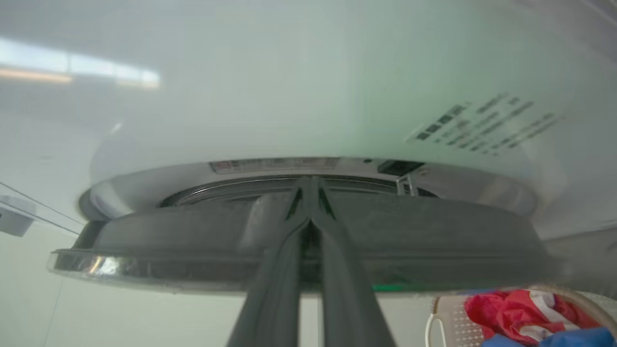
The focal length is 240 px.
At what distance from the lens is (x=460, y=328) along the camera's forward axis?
49.4cm

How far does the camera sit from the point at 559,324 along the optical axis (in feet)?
1.111

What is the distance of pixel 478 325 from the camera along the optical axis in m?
0.490

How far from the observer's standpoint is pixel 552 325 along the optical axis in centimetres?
34.3

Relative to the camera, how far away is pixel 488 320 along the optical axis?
46.7 cm

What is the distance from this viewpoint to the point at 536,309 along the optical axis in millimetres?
372
